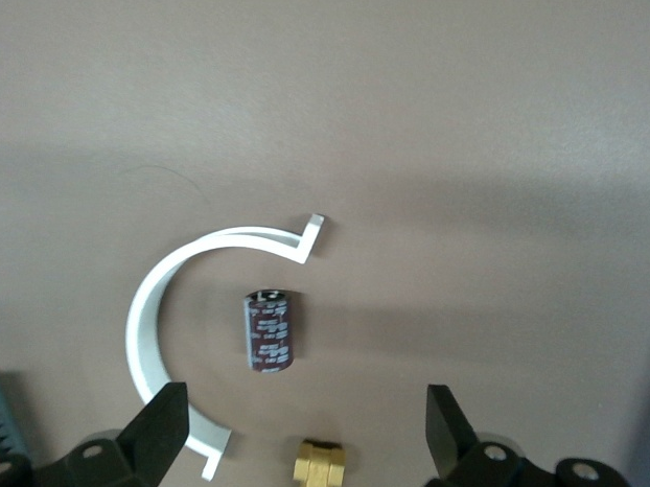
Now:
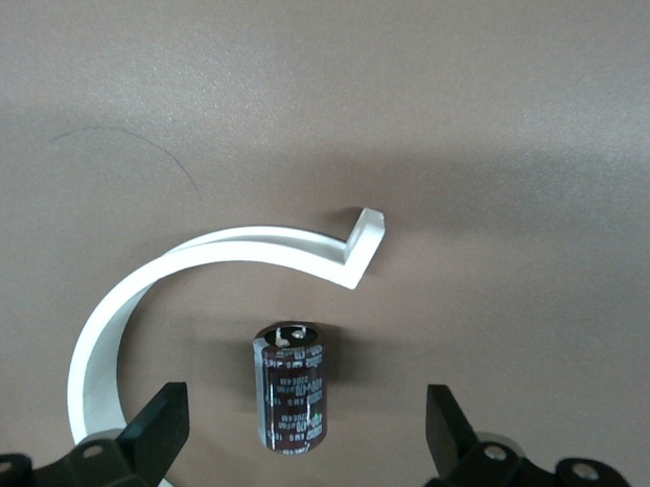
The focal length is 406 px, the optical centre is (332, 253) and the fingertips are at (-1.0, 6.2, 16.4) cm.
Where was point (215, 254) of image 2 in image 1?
[218, 243]
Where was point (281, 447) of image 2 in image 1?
[261, 367]
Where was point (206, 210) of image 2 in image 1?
[214, 217]
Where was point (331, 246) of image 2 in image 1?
[292, 238]
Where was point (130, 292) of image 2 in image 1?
[165, 270]
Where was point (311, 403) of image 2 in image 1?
[280, 338]
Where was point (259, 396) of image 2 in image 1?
[247, 334]
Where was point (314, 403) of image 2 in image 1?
[282, 338]
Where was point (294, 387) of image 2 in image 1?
[267, 326]
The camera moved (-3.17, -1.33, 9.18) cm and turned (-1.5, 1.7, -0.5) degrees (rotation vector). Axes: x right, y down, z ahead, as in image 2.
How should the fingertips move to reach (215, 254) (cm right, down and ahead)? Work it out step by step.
Same point in image 1: (218, 243)
Lens distortion: small
Corrected for the turn = (218, 243) rotated by (1.5, -1.7, 0.5) degrees = (205, 231)
Disparity in y = 231 - 254 = -23 px
Pixels from centre = 231 - 253 = -22 px
Depth = (focal length * move down - pixels from centre * move ahead) / disparity = (406 * (-1.33) - (-22) * 9.18) / (-23) = (-539.98 - (-201.96)) / (-23) = -338.02 / (-23) = 14.7 cm
Right of the camera = (x - centre x) * depth / focal length = (215 - 332) * 14.7 / 406 = -4.2 cm
Down from the camera = (y - centre y) * depth / focal length = (254 - 253) * 14.7 / 406 = 0.0 cm
Offset = (right, down, depth) - fingertips = (-4.2, 0.0, 14.7) - (-1.0, 6.2, 16.4) = (-3.2, -6.2, -1.7) cm
Is that point where the fingertips would close? no
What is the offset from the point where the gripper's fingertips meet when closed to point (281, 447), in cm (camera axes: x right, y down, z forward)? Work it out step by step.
Same point in image 1: (261, 367)
Lens distortion: small
Corrected for the turn = (261, 367) rotated by (1.5, -1.7, 0.5) degrees = (248, 356)
Disparity in y = 356 - 447 = -91 px
Pixels from centre = 356 - 253 = 103 px
Depth = (focal length * move down - pixels from centre * move ahead) / disparity = (406 * (-1.33) - 103 * 9.18) / (-91) = (-539.98 - 945.54) / (-91) = -1485.52 / (-91) = 16.3 cm
Right of the camera = (x - centre x) * depth / focal length = (281 - 332) * 16.3 / 406 = -2.0 cm
Down from the camera = (y - centre y) * depth / focal length = (447 - 253) * 16.3 / 406 = 7.8 cm
Offset = (right, down, depth) - fingertips = (-2.0, 7.8, 16.3) - (-1.0, 6.2, 16.4) = (-1.0, 1.6, -0.1) cm
Is that point where the fingertips would close? maybe
